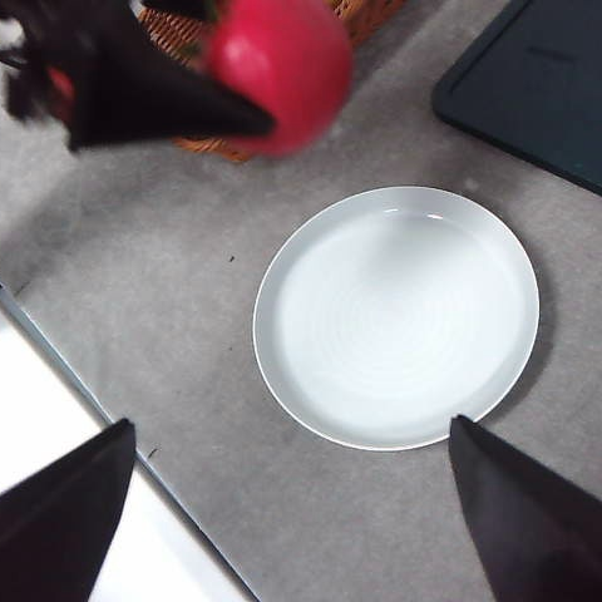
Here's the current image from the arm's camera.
> which way to nudge the arm for the plate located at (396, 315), left or right
Right.
> Does the TCP fall short of the plate after 0.17m along its heading?
Yes.
